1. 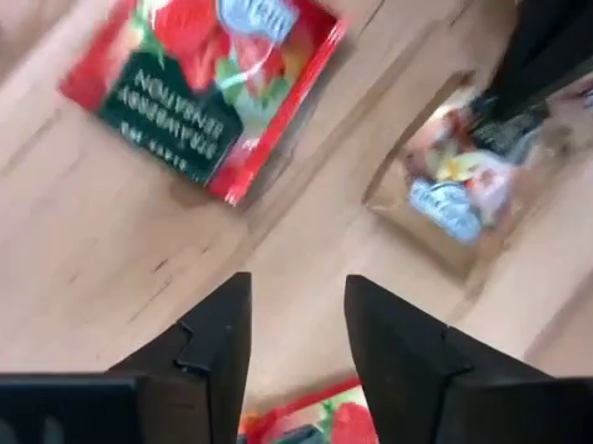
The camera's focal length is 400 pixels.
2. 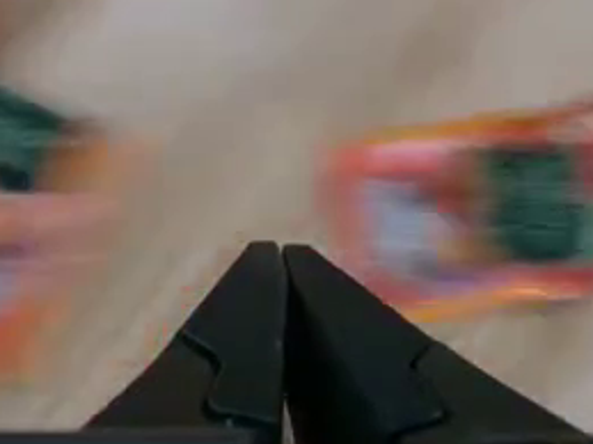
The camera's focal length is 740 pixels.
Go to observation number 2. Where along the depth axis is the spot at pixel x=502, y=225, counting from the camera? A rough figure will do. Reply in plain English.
Estimated at 266 mm.

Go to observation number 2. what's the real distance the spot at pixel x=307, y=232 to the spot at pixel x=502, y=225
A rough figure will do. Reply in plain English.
About 72 mm.

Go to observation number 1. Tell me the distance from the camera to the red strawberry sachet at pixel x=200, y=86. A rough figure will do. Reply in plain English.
128 mm.

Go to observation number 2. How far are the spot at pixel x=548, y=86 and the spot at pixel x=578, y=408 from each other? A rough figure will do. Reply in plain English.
That's roughly 117 mm.

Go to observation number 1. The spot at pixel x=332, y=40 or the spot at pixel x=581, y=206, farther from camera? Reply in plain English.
Probably the spot at pixel x=581, y=206.

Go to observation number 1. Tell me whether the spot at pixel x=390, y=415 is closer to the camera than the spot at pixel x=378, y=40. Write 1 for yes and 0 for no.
1

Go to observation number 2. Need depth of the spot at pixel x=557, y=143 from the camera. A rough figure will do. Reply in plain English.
Approximately 276 mm.

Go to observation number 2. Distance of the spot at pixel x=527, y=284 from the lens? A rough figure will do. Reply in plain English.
Estimated at 271 mm.

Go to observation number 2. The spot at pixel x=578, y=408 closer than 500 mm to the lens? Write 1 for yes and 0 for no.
1

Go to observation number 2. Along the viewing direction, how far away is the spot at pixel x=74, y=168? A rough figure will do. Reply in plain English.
Approximately 209 mm.

